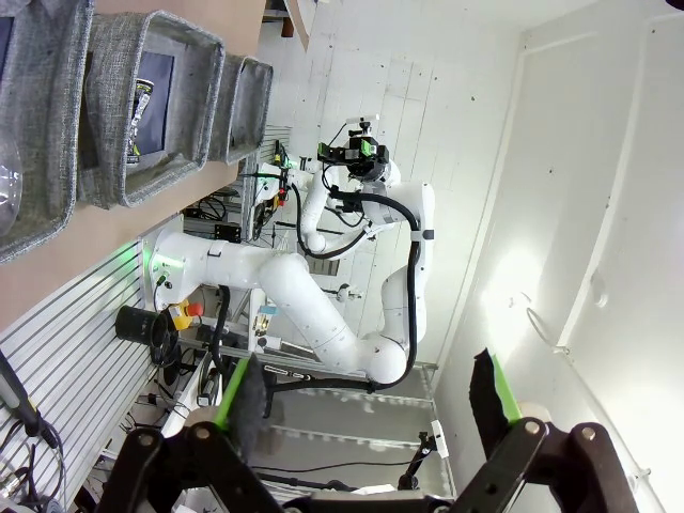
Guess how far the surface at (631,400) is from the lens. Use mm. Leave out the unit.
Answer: 1393
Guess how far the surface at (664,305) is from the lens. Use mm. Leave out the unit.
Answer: 1305
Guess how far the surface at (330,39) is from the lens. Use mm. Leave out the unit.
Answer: 3111
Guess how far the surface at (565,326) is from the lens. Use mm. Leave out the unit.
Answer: 2024
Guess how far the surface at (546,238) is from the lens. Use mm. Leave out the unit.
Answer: 2492
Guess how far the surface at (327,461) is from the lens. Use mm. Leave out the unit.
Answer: 3006
